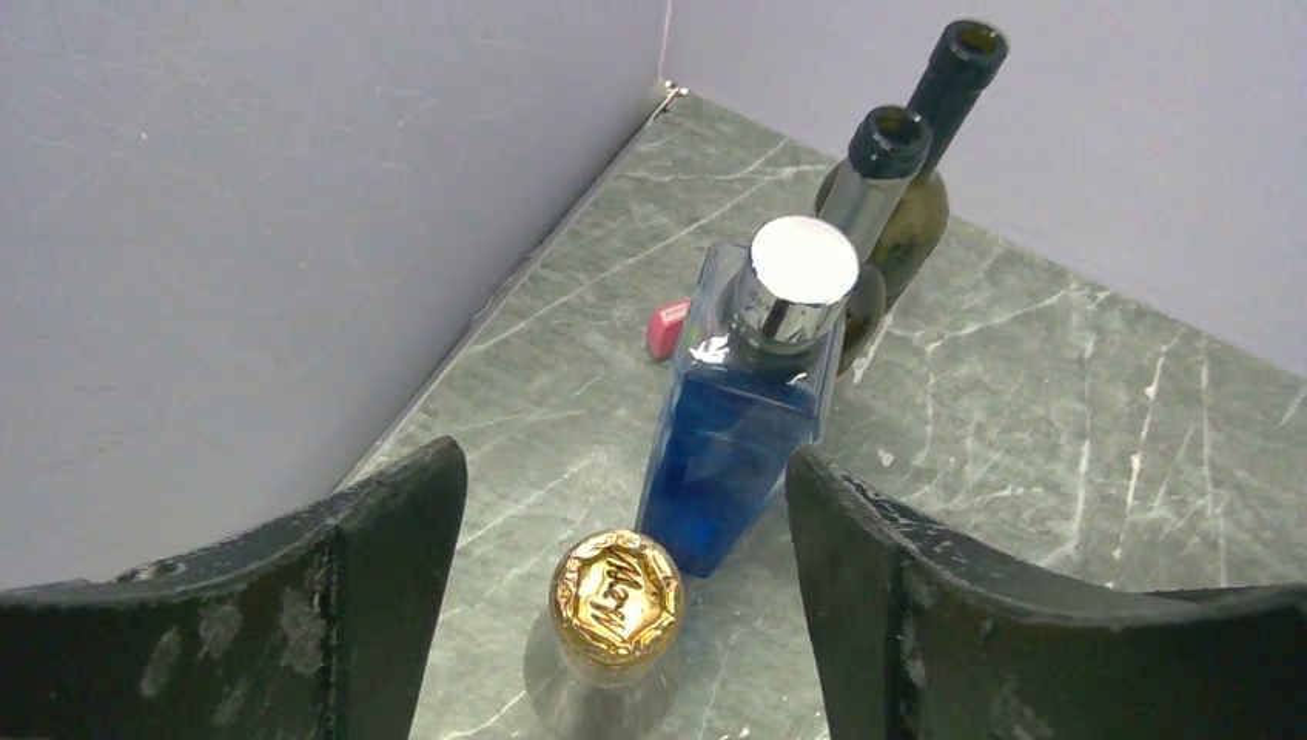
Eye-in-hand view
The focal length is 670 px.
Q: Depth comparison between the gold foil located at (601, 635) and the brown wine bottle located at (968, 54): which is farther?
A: The brown wine bottle
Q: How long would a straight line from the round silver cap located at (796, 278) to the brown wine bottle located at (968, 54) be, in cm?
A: 16.6cm
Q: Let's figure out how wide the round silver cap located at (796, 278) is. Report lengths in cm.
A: 3.0cm
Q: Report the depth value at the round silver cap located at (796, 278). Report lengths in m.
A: 0.195m
